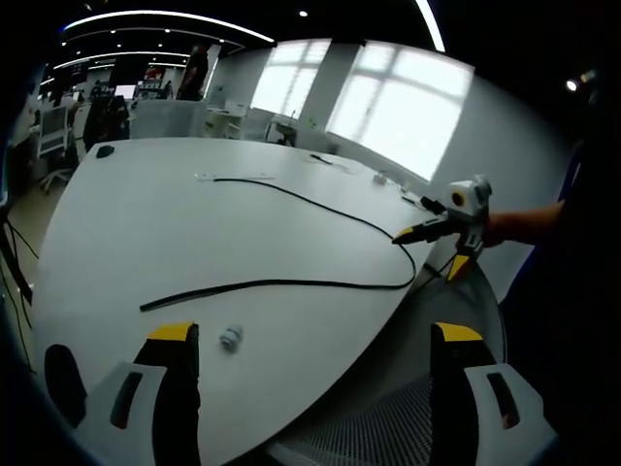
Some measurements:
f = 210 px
Compute the depth of the surface at x=267, y=355 in camera coordinates.

8.3 inches

Work out which of the surface at x=467, y=223 and the surface at x=219, y=164 is closer to the camera.

the surface at x=467, y=223

Depth of the surface at x=313, y=106 from the viewer?

114.2 inches

How long would a straight line from the surface at x=219, y=164 to the surface at x=389, y=184 be?

55.3 inches

How far from the camera would you say the surface at x=389, y=184 is?

64.9 inches

Say how far the surface at x=457, y=308 is from the surface at x=267, y=355.

12.3 inches

